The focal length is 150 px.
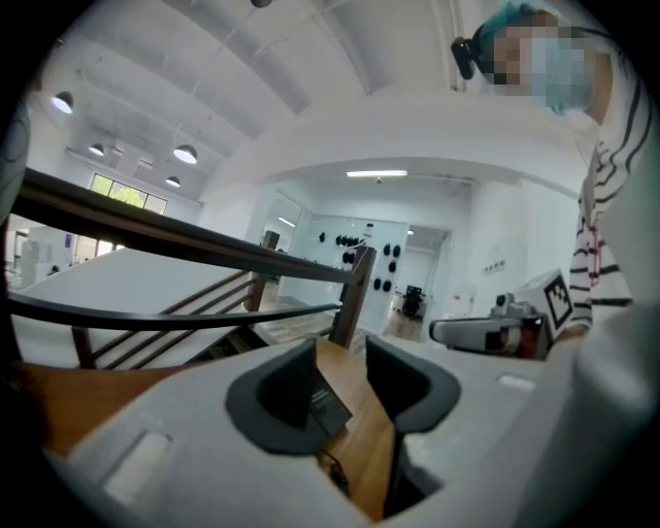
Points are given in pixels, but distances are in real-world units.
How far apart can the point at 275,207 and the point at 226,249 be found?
4133 millimetres

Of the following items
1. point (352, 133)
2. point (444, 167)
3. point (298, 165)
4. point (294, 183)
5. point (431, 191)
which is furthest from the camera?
point (294, 183)

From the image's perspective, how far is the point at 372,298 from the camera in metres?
3.198

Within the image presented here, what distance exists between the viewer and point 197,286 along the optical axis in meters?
1.373

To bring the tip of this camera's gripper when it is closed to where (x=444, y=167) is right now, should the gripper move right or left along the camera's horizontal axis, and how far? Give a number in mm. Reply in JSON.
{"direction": "right", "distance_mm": 1019}

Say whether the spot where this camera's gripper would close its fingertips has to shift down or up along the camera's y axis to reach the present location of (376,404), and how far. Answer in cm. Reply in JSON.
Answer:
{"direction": "down", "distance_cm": 31.3}

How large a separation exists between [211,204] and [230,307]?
4281 mm

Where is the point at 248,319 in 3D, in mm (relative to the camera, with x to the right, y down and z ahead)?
(-287, 186, 453)

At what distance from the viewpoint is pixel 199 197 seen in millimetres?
4410

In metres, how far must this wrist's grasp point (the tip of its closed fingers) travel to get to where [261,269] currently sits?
0.426

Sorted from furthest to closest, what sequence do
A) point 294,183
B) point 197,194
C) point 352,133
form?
point 197,194
point 294,183
point 352,133

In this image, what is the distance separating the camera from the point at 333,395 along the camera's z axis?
238 millimetres

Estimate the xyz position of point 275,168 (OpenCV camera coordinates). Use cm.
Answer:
(-98.1, -153.9, 223.1)

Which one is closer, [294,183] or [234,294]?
[234,294]

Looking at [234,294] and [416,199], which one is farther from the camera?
[416,199]

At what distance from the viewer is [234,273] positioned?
1754 mm

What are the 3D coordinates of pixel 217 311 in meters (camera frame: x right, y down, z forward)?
(-1.407, 0.589, 1.539)

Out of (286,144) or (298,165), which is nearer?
(298,165)

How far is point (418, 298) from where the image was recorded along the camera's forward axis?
505.2 cm

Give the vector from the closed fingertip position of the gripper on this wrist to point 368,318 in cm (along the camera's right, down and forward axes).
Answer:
(68.8, 113.2, 304.9)

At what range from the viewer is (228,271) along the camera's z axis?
5.569ft

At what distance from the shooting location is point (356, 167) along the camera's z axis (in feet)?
5.356

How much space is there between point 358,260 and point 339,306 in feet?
1.574

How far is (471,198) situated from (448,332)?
12.835 ft

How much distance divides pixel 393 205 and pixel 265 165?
2779 millimetres

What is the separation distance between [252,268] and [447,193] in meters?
3.928

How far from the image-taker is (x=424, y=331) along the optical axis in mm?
3374
